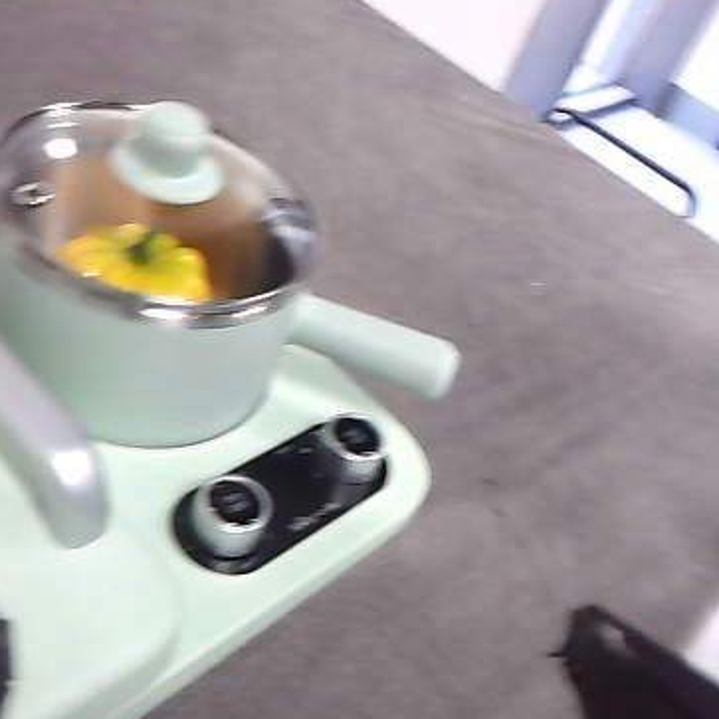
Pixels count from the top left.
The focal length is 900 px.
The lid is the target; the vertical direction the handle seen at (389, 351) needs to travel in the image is up.
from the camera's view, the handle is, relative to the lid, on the right.
